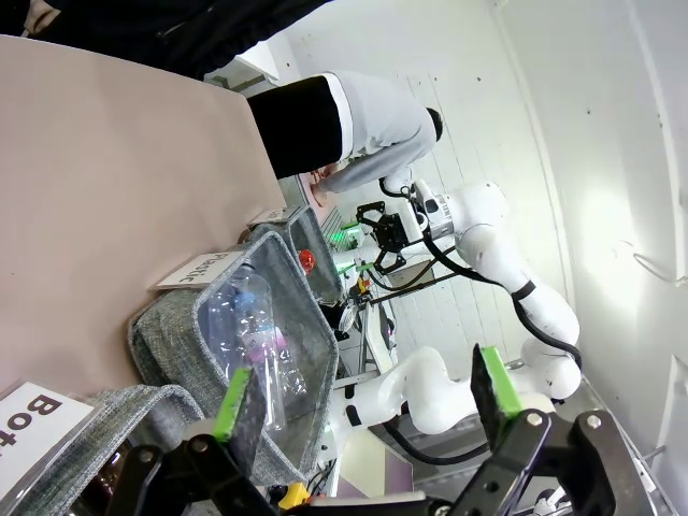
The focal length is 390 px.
camera range gap pixel (169, 212) over pixel (11, 191)	0.24 m
pixel (618, 355) depth value	2.83 m
closer to viewer pixel (513, 23) vs pixel (382, 493)	pixel (382, 493)
distance from camera to pixel (390, 320)	2.95 m
distance camera to pixel (588, 166)	2.51 m
pixel (513, 23)–pixel (588, 166) distance	1.33 m
